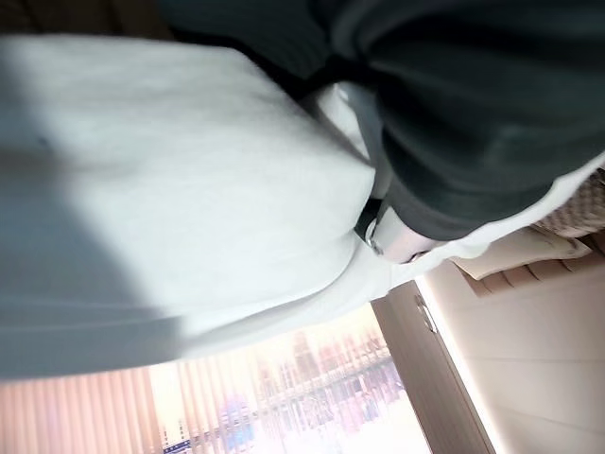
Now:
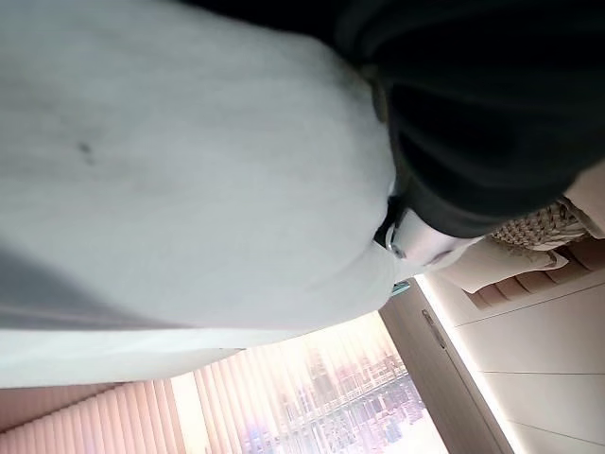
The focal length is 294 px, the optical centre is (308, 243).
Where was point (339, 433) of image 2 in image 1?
[318, 410]
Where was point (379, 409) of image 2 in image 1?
[359, 388]
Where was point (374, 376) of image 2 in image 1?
[357, 357]
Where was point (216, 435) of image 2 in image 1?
[192, 408]
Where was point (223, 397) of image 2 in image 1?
[201, 370]
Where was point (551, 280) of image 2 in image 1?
[566, 269]
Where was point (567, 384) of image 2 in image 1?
[559, 375]
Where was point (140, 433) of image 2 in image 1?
[107, 403]
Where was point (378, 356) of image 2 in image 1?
[363, 338]
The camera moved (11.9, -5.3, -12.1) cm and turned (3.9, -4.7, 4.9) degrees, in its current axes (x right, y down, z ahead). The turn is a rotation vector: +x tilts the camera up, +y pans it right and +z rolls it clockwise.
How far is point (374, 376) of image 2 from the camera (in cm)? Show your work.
Same point in image 1: (357, 357)
Lens distortion: small
Without the rotation = (357, 357) rotated by (-3.9, 4.7, -4.9) degrees = (395, 377)
Disparity in x = 395 - 374 = 21 px
Pixels from centre = 395 - 308 = 87 px
Depth = (focal length × move right - pixels from centre × move ahead) / disparity = (294 × 11.9 - 87 × (-12.1)) / 21 = (3498.6 - (-1052.7)) / 21 = 4551.3 / 21 = 216.7 cm
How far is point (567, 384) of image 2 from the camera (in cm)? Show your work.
Same point in image 1: (559, 375)
Lens distortion: small
Without the rotation = (559, 375) rotated by (-3.9, 4.7, -4.9) degrees = (626, 386)
Disparity in x = 626 - 567 = 59 px
Pixels from centre = 626 - 308 = 318 px
Depth = (focal length × move right - pixels from centre × move ahead) / disparity = (294 × 11.9 - 318 × (-12.1)) / 59 = (3498.6 - (-3847.8)) / 59 = 7346.4 / 59 = 124.5 cm
